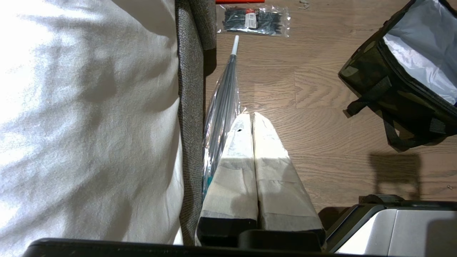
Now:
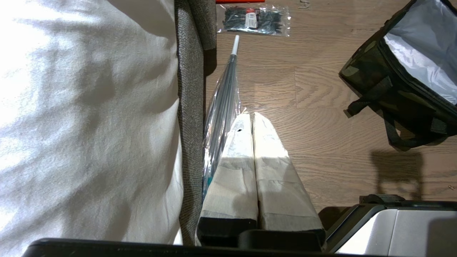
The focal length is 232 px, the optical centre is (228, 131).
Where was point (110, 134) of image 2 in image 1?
[112, 131]
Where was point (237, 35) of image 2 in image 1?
[236, 36]
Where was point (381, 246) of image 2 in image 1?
[381, 245]
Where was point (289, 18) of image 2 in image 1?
[288, 18]
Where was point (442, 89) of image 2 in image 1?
[440, 90]
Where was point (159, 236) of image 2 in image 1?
[159, 235]
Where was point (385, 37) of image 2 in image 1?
[384, 37]
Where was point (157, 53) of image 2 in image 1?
[158, 52]
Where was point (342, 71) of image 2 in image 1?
[342, 72]
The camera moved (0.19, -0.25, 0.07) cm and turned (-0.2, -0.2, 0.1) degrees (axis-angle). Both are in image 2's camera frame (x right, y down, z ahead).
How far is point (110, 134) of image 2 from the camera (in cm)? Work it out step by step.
Match in image 1: (112, 131)
Lens distortion: small
Without the rotation = (112, 131) rotated by (0.2, 0.2, -0.1) degrees = (113, 130)
Parallax in y = 130 - 134 = -4 px, too small to triangulate
Estimated depth ≈ 17.4 cm
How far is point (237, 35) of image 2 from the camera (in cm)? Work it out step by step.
Match in image 1: (236, 36)
Lens distortion: small
Without the rotation = (236, 36) rotated by (0.2, 0.2, -0.1) degrees = (237, 35)
Parallax in x = 237 - 237 = 0 px, too small to triangulate
Estimated depth ≈ 63.4 cm
